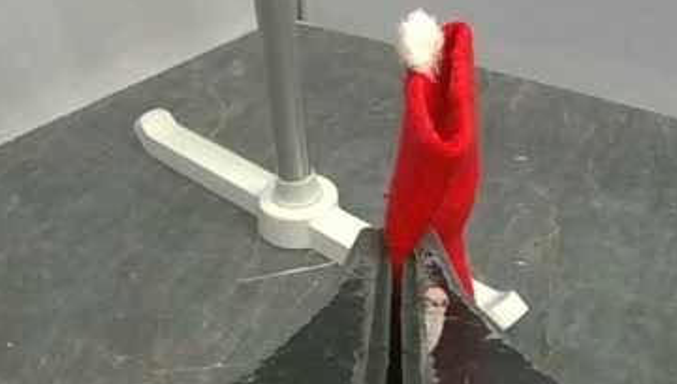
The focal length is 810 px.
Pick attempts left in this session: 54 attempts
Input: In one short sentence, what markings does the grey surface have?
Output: It has pale, uneven streaks and mottled patches, a bit like stone.
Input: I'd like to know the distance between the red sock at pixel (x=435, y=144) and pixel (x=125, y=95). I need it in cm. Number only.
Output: 70.6
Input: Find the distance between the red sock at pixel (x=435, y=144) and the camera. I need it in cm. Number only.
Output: 12.2
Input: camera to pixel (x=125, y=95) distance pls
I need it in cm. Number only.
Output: 78.8
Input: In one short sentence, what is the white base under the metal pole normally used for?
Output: It keeps the pole standing upright.
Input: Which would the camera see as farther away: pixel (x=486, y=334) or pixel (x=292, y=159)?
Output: pixel (x=292, y=159)
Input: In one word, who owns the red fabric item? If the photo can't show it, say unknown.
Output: Unknown
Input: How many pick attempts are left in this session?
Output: 54 attempts
